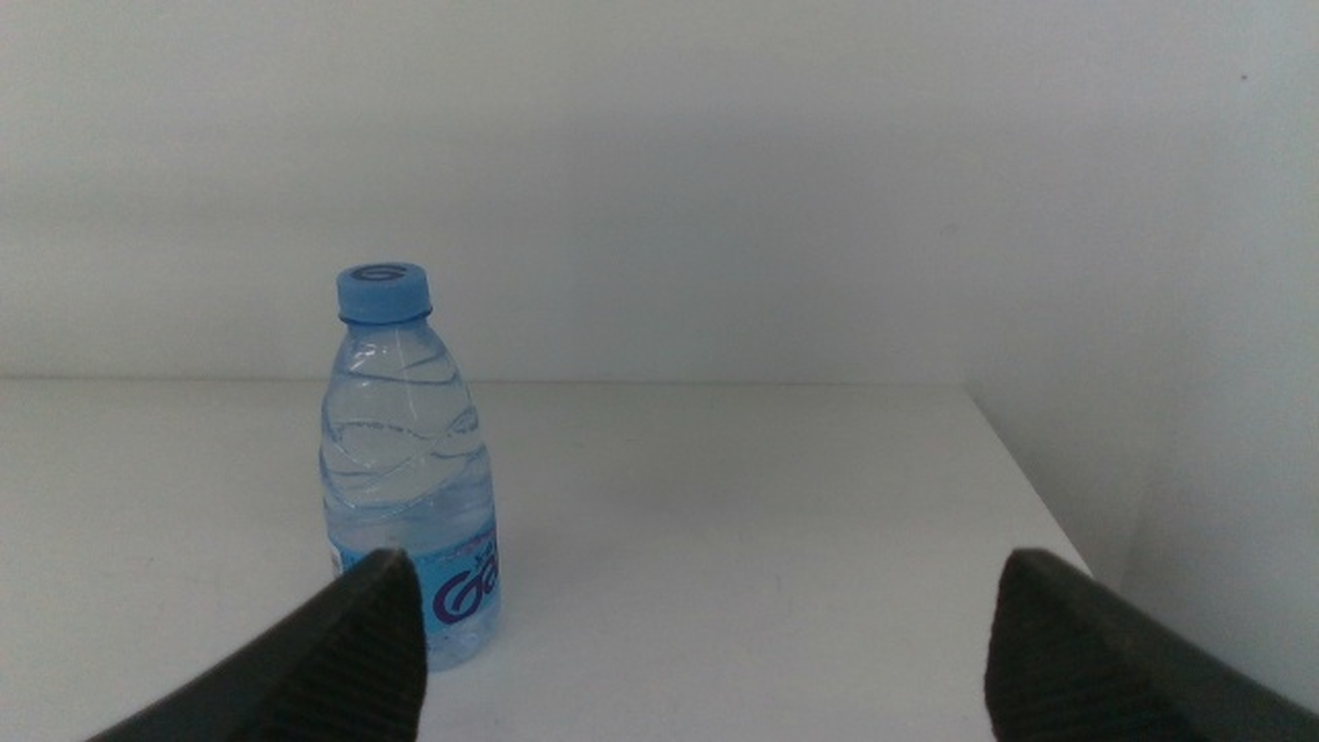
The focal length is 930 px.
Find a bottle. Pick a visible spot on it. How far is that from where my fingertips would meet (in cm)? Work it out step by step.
Where the fingertips would meet: at (703, 627), depth ≈ 11.9 cm
Bottle: at (404, 456), depth ≈ 34.3 cm
Ahead = object depth − fingertip depth = 34.3 − 11.9 = 22.4 cm
Right of the fingertips ≈ -9.6 cm
Down from the fingertips ≈ -0.3 cm
Distance = √(ahead² + right² + down²) = √(22.4² + (-9.6)² + (-0.3)²) = 24.4 cm
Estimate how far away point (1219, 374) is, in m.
0.583
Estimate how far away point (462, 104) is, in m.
0.571
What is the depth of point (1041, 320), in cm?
62.7
